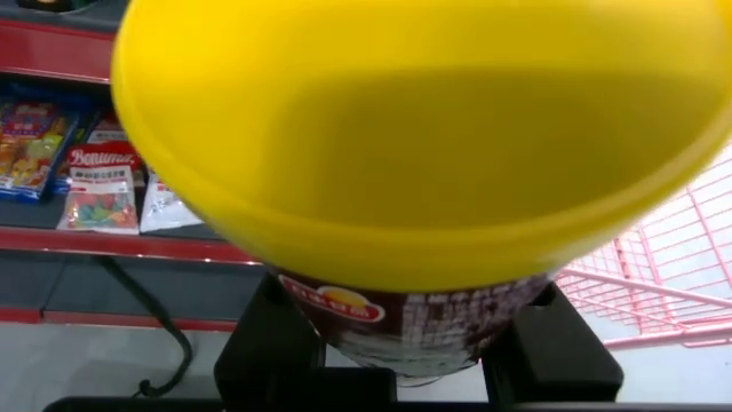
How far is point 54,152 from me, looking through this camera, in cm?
Estimated at 67.6 centimetres.
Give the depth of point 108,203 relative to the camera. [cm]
Its depth is about 65.3 centimetres.
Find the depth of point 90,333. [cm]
98.1 centimetres from the camera.
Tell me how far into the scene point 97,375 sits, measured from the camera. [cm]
95.2 centimetres or so.
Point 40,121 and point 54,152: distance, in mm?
That's roughly 76 millimetres.
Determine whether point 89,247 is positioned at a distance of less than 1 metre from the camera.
yes
